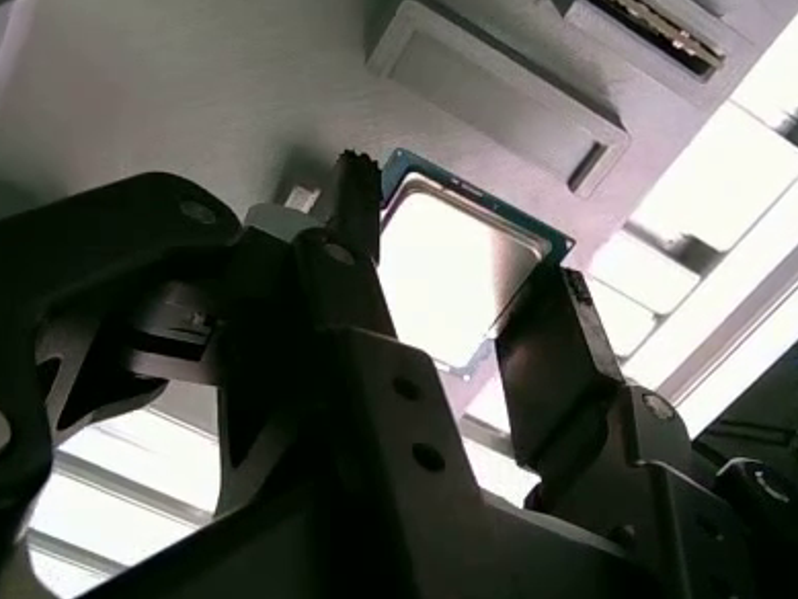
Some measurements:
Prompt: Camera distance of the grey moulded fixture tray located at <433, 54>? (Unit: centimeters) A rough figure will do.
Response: Relative to the camera, the grey moulded fixture tray located at <433, 54> sits at a depth of 17 cm.

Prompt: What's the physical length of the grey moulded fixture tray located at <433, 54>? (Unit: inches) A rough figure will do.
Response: End to end, the grey moulded fixture tray located at <433, 54> spans about 2 in.

